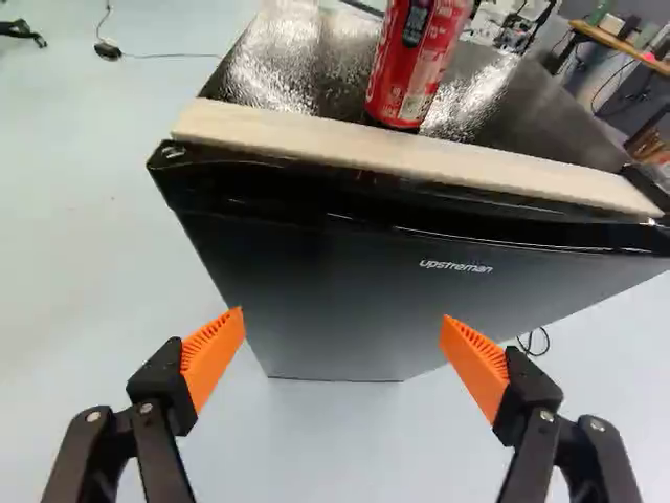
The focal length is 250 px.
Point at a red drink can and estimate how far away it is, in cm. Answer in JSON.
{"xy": [418, 63], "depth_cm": 18.2}
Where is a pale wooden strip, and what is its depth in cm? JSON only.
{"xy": [408, 152], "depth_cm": 21.1}
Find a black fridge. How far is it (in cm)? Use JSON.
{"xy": [345, 272], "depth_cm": 25.5}
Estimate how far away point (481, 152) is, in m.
0.23
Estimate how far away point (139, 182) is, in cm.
110.5
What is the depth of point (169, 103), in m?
1.48
